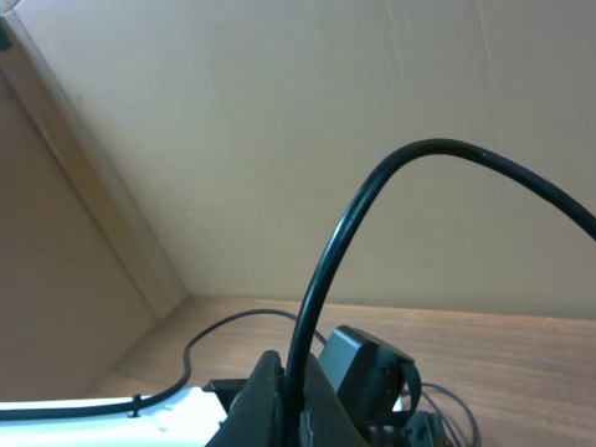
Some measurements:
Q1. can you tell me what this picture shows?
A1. a thick black cable arches across the view in front of some dark equipment, with a brown wood-look surface and a plain pale wall behind, and a bright white area at the lower left.

Q2. Determine the distance from the point at column 345, row 200 to the plain tan wall @ column 268, row 148. Give it in cm. Use a full sentence.
A2. The direct distance between the point at column 345, row 200 and the plain tan wall @ column 268, row 148 works out to 15.5 centimetres.

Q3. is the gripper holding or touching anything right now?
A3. it doesn't look like it's holding anything, though the view of it is partly blocked by a cable.

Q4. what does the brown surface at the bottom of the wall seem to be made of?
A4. it looks like wood, or something with a wood-look finish.

Q5. Need the farther of the point at column 356, row 313 and the point at column 532, row 415 from the camera. Use a full sentence.
A5. Comparing the point at column 532, row 415 and the point at column 356, row 313, the more distant object is the point at column 356, row 313.

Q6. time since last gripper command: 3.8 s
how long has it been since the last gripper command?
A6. it's been 3.8 seconds since the last gripper command.

